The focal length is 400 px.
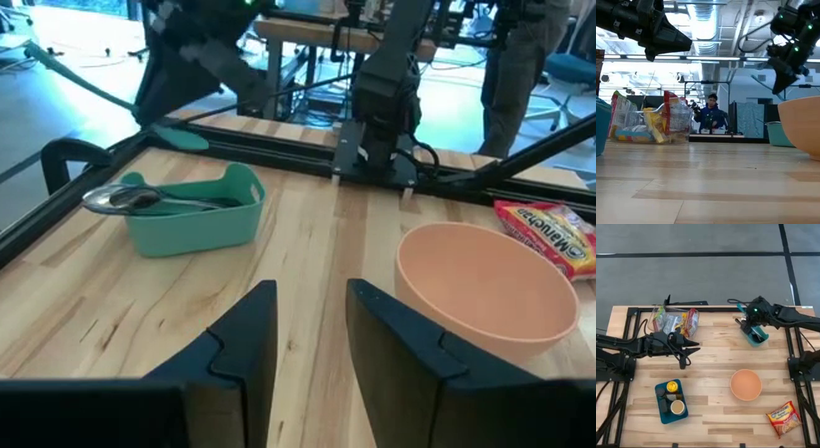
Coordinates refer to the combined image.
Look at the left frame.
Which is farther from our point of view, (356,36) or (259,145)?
(356,36)

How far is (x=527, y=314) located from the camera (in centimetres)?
36.7

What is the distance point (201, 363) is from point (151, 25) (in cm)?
33.9

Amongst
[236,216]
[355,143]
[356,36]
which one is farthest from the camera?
[356,36]

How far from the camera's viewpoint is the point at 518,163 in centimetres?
56.0

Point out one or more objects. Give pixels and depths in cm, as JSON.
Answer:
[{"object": "metal spoon", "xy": [121, 196], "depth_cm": 39.4}]

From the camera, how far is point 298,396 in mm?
317

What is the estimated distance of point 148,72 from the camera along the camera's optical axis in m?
0.341

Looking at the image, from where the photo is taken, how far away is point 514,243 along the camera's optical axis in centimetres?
38.9

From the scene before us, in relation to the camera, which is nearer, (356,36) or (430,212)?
(430,212)

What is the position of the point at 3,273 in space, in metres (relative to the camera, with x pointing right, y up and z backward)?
(-0.295, -0.049, -0.386)

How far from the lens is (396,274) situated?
0.345 m

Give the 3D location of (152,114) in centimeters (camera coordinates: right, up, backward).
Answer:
(-12.6, 9.5, -34.3)

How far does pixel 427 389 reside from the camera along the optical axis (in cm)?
6.2

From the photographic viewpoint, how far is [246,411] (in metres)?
0.059

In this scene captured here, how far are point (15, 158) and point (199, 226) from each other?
247.4 cm

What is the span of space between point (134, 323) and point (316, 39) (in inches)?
63.93

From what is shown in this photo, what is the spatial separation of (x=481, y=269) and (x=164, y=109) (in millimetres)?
337
